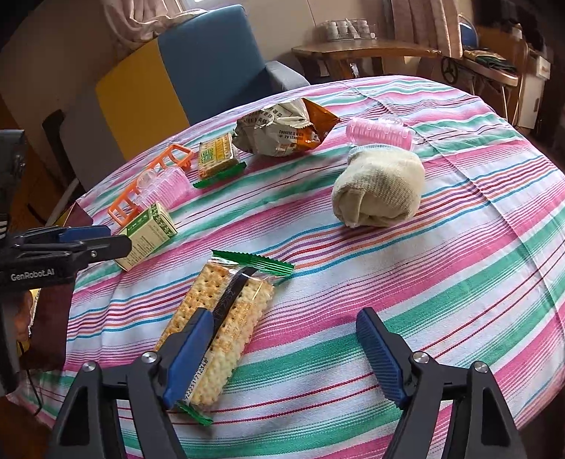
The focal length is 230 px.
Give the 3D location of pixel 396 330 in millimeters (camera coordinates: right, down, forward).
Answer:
(62, 53, 104)

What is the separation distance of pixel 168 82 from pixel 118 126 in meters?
0.312

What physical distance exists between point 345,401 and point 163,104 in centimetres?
106.1

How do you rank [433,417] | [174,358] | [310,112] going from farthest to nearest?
[310,112], [174,358], [433,417]

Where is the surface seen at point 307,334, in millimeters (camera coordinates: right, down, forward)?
(14, 57, 117)

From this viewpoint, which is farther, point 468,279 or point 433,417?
point 468,279

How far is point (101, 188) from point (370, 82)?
583mm

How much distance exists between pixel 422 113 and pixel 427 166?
0.428ft

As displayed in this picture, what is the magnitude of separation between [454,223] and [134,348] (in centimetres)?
26.0

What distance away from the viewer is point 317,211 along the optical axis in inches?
6.87

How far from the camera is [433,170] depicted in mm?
173

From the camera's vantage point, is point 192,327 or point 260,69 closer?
point 192,327

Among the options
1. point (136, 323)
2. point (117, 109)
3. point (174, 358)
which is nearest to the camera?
point (174, 358)

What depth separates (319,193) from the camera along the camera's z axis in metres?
0.188

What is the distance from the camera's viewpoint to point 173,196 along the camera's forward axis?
0.761ft

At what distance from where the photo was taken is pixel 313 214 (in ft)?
0.570

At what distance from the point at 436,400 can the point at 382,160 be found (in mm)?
132

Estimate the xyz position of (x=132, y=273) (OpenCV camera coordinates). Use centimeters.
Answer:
(-14.9, 4.1, 19.0)

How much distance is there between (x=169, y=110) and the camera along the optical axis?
0.789m

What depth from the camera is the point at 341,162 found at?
208mm

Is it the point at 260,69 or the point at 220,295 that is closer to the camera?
the point at 220,295

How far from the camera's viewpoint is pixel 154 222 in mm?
190

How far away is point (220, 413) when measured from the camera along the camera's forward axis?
0.309 feet
